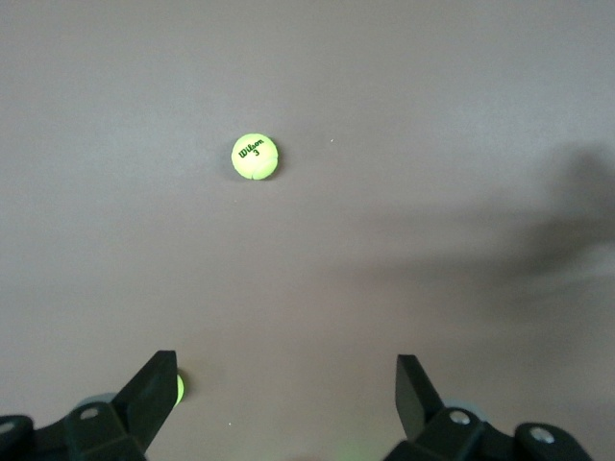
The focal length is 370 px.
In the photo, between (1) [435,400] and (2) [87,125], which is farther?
(2) [87,125]

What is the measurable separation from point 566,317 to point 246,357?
56.6cm

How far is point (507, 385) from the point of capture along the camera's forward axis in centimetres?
66.6

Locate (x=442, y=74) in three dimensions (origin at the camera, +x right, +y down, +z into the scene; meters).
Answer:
(0.207, -0.252, 0.581)

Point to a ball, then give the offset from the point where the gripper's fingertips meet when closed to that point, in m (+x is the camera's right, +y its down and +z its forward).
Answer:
(256, 155), offset (-0.068, -0.177, 0.372)

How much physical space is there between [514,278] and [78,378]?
780 mm

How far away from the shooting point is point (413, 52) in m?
0.575

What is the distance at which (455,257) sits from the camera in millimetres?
628

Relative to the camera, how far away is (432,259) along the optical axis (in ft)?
2.058

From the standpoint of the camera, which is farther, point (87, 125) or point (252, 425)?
point (252, 425)

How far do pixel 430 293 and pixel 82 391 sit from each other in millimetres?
636

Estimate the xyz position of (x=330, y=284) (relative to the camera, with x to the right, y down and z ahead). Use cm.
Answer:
(3.3, 8.5, 63.0)

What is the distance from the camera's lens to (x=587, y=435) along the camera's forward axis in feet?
2.245

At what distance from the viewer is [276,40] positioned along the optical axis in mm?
568

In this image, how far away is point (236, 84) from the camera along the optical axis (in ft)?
1.895

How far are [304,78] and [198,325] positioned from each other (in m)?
0.442

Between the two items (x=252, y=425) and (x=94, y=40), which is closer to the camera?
(x=94, y=40)

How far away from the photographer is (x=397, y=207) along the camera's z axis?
61.3cm
